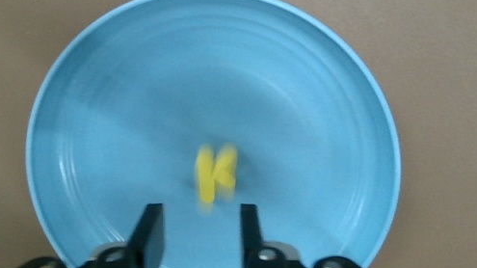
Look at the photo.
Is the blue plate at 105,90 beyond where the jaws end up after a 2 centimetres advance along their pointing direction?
Yes.

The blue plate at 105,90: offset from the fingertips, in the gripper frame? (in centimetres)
left: 5.6 / up: 5.5 / forward: 4.8

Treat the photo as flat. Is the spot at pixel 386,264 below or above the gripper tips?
Below.

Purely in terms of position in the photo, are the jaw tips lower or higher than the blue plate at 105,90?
Lower.

